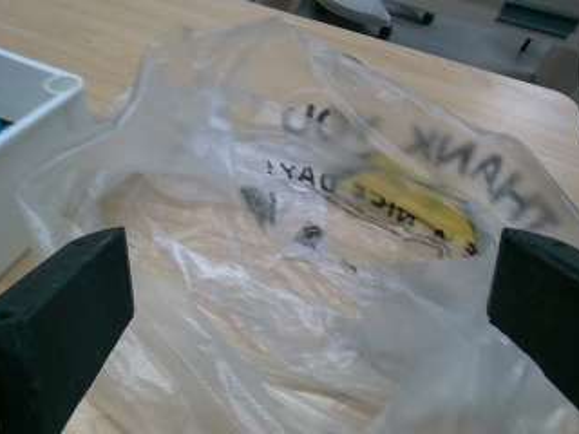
1. Checking: how far is the spot at pixel <236, 210> from my camera right now in cm? Answer in a sentence.
That's 26.1 cm.
2. I'd like the distance from the camera to the spot at pixel <256, 396>. Give it in cm. Tell me briefly.
14.7 cm from the camera.
3. The spot at pixel <527, 29> — depth in cm? Tell me briefly.
Roughly 119.2 cm.
4. how far is it the spot at pixel <236, 210> to the spot at pixel <165, 156>
Give it in cm. Tell me briefly.
About 5.8 cm.
5. how far away is the spot at pixel <465, 24> from the camera in this shot
Give it in cm. Tell me briefly.
About 192.0 cm.
6. how about the spot at pixel <464, 134>, is it farther than 10 cm from the camera
(Y/N)
Y
7. depth check: the spot at pixel <165, 156> beyond the spot at pixel <339, 125>? (Y/N)
N
